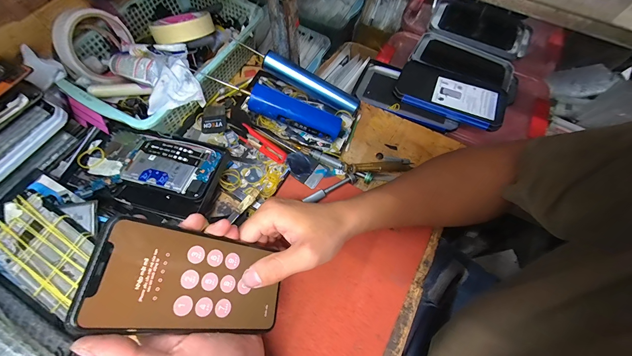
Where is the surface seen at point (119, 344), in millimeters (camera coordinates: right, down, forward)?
(-125, 106, 174)

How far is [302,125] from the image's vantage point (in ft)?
1.271

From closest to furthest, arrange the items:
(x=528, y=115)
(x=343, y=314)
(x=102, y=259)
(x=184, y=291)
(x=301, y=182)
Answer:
(x=102, y=259) < (x=184, y=291) < (x=343, y=314) < (x=301, y=182) < (x=528, y=115)

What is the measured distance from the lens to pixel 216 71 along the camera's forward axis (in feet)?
1.345

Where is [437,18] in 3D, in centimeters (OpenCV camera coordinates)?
(24.8, -32.7, 56.0)

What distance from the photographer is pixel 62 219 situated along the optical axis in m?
0.280

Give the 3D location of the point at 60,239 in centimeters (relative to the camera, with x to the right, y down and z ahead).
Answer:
(-25.7, 6.2, 27.4)

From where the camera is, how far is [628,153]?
8.82 inches

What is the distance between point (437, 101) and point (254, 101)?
0.972 ft

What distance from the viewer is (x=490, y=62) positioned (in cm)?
50.2

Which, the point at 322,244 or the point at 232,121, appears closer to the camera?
the point at 322,244

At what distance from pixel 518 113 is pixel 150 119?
0.566 meters

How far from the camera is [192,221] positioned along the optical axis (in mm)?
235

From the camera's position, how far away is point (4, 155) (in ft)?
0.989

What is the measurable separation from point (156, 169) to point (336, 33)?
1.758ft

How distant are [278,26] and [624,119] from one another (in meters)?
0.574

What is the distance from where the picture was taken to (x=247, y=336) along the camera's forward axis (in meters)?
0.236

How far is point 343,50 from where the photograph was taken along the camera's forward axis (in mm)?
603

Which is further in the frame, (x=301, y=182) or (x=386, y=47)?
(x=386, y=47)

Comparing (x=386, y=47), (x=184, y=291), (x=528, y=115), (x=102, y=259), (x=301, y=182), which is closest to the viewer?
(x=102, y=259)

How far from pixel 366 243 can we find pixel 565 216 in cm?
20.2

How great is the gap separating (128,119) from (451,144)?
445mm

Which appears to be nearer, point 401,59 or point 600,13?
point 600,13
